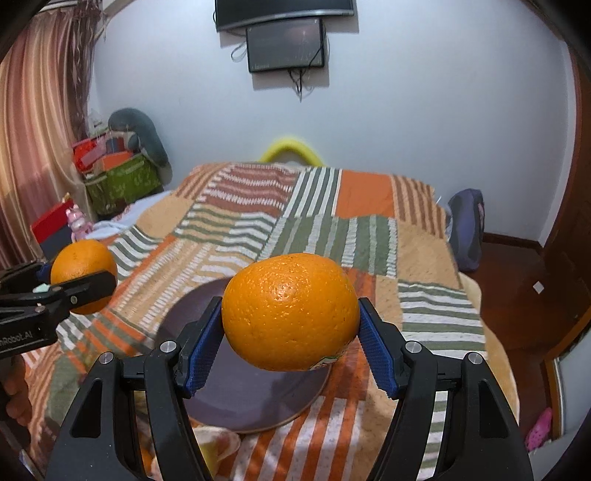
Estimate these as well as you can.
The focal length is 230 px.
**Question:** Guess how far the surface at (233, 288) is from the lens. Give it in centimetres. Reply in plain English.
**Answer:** The range from the camera to the surface at (233, 288) is 10.1 cm.

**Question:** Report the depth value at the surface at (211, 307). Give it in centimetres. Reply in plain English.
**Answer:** The range from the camera to the surface at (211, 307) is 10.2 cm.

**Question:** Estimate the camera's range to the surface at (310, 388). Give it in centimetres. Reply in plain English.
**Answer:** Looking through the camera, the surface at (310, 388) is about 18.3 cm away.

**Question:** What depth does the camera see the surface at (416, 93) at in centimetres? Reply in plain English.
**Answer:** The surface at (416, 93) sits 84.6 cm from the camera.

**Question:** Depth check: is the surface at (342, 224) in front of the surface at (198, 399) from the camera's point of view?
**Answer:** No

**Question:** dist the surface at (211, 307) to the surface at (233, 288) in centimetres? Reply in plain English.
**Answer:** Going straight from the surface at (211, 307) to the surface at (233, 288) covers 1.5 cm.

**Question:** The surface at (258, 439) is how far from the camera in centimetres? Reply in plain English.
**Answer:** The z-distance from the camera to the surface at (258, 439) is 14.8 cm.

